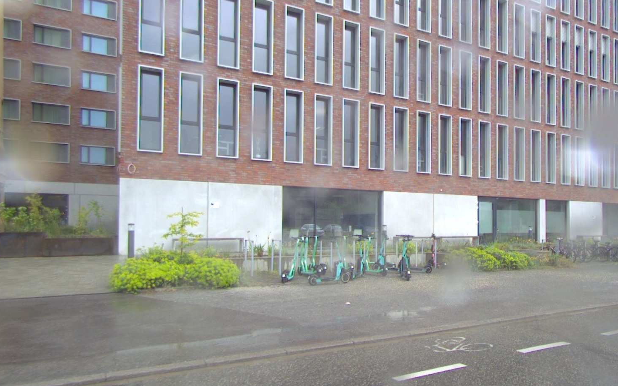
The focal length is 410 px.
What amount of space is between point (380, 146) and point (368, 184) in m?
1.88

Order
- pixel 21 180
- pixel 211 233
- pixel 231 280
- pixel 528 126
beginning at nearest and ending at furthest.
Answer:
pixel 231 280 → pixel 211 233 → pixel 528 126 → pixel 21 180

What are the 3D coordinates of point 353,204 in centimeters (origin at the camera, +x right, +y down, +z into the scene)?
(241, 57, 2218)

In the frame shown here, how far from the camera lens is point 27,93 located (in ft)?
116

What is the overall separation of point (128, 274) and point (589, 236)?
72.6 feet

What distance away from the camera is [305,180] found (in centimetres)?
1767

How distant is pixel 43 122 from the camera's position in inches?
1398

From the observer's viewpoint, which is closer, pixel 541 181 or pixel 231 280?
pixel 231 280

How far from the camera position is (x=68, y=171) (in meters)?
35.9

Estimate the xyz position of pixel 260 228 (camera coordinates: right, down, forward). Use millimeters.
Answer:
(-1920, 1383, 16827)

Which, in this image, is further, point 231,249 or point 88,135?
point 88,135

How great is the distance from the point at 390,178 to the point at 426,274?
26.1 ft

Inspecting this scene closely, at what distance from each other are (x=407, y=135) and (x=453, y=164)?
10.3 ft

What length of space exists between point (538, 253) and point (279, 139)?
11.4 m

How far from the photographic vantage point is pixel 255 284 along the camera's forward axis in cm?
985

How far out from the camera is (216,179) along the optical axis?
16.3m

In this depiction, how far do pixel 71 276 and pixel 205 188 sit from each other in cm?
671

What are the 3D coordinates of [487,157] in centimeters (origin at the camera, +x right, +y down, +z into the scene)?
(966, -183, 2170)

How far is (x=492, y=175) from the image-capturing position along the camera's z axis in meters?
21.9

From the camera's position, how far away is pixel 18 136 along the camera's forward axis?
114ft

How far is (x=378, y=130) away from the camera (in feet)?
63.8

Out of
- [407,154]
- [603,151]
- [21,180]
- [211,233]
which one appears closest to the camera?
[211,233]
